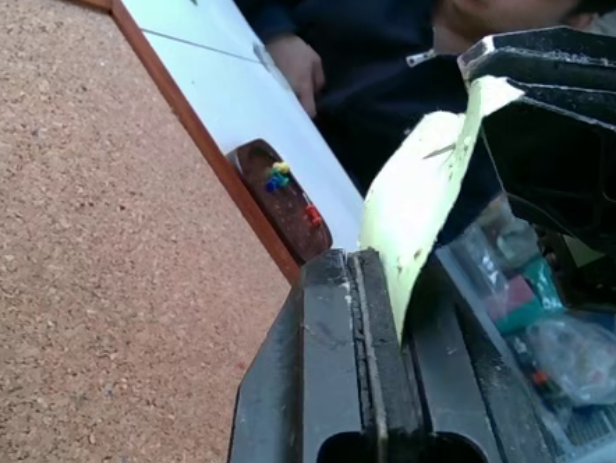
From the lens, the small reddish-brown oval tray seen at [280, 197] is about 13.6 inches away.
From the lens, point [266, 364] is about 2.7 inches away.
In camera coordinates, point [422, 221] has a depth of 3.0 inches.
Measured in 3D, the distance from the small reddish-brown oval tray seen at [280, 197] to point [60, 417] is 9.1 inches.
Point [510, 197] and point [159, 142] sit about 7.2 inches from each other.
